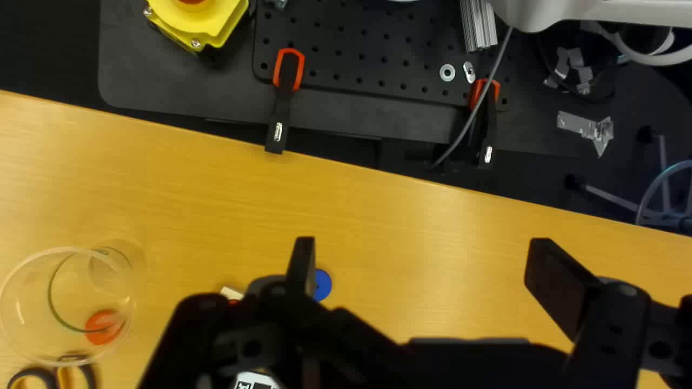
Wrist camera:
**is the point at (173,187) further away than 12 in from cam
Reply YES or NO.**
YES

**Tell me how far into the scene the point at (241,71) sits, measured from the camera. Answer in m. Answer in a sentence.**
The point at (241,71) is at a depth of 0.443 m.

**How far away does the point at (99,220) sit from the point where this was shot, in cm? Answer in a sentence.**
The point at (99,220) lies at roughly 40.5 cm from the camera.

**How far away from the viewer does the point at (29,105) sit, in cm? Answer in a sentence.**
The point at (29,105) is at a depth of 38.3 cm.

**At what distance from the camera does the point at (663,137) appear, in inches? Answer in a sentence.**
In this image, the depth of the point at (663,137) is roughly 60.4 in.

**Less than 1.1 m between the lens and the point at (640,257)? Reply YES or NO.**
YES

